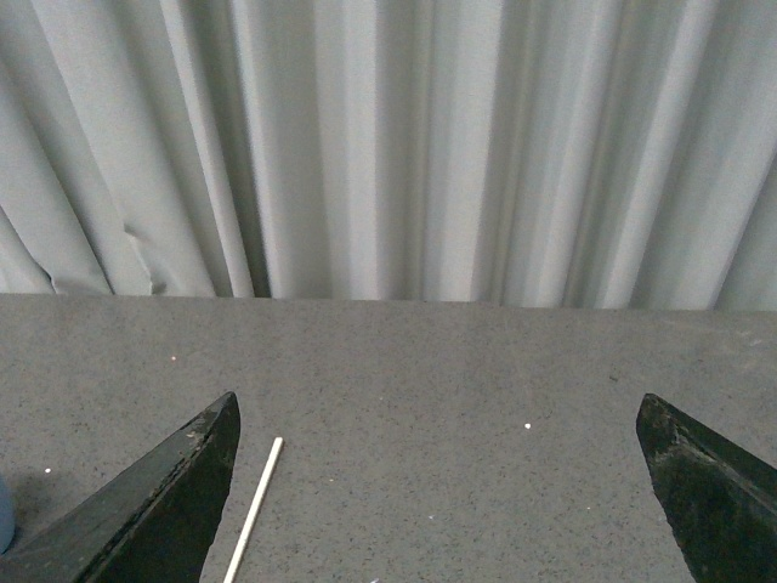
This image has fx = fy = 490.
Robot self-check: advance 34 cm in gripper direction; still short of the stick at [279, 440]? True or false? false
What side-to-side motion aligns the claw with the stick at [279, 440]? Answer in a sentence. Compared with the fingertips, the stick at [279, 440] sits off to the side by 11 cm to the left.
